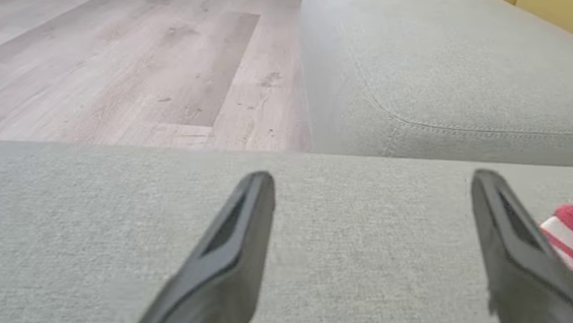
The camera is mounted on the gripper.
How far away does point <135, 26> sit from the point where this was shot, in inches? 76.0 inches from the camera.
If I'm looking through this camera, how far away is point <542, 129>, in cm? About 55.2 centimetres from the camera.
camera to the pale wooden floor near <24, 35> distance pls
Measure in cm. Estimated at 175.3 centimetres.
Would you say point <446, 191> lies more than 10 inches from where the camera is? Yep.
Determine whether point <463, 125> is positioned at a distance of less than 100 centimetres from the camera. Yep.
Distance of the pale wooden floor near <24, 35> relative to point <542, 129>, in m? About 1.708 metres apart.
